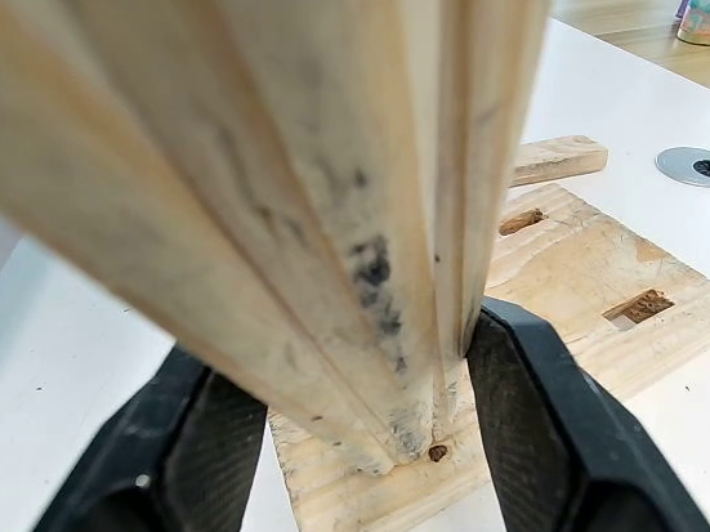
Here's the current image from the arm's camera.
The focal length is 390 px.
Which is farther from the spot the photo was taken from, the surface at (177, 354) or the surface at (375, 518)?
the surface at (375, 518)
What's the depth to the board near (614, 294), in m?
0.196m
How far is the surface at (482, 256) from me, looking through this camera, in m?
0.063m
Estimate the distance that separates the surface at (177, 354) and the board near (614, 294). [m]
0.207m
Distance from the surface at (677, 183) to the surface at (1, 501), in m?
0.479m
